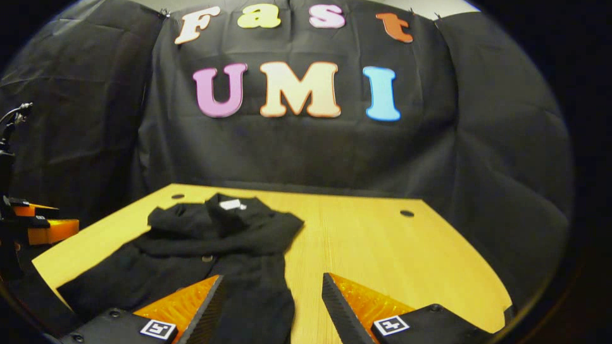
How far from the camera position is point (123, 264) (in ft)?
0.738

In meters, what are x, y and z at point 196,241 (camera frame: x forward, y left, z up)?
(0.355, 0.217, -0.154)

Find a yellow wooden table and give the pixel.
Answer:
(405, 251)

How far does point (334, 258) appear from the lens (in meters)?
0.368

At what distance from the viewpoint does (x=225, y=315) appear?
196 mm

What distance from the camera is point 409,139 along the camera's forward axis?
0.907 meters

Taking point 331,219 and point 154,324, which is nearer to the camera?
point 154,324

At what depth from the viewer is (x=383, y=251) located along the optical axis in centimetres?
39.8

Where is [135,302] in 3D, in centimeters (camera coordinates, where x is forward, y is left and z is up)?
(15.6, 23.1, -20.0)

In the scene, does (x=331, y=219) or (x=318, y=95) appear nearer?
(x=331, y=219)

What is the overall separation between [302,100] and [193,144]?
1.888 feet

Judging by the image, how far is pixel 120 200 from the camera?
2.377 feet

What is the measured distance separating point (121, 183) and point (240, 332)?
102.9cm

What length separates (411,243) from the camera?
42.8 centimetres

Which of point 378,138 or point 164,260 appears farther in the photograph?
point 378,138

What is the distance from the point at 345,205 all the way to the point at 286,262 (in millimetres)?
355

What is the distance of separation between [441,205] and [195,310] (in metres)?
1.220

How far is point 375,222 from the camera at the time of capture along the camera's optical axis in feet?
1.746
